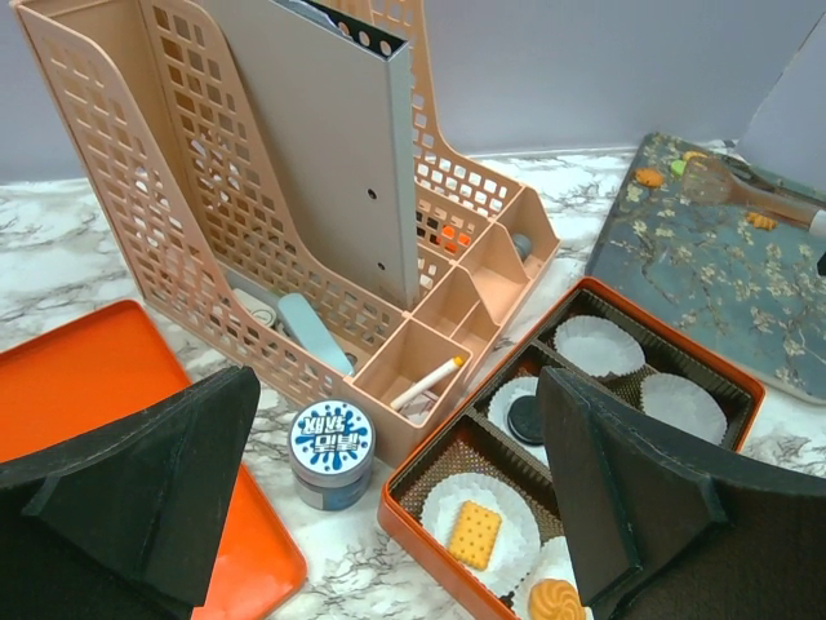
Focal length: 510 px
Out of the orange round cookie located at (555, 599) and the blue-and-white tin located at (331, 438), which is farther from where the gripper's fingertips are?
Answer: the orange round cookie
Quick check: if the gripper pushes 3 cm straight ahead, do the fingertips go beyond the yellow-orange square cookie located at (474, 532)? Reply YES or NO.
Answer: NO
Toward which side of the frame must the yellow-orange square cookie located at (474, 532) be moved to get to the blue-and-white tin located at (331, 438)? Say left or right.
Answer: left
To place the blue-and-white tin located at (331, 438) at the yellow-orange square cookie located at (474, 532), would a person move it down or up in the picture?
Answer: down
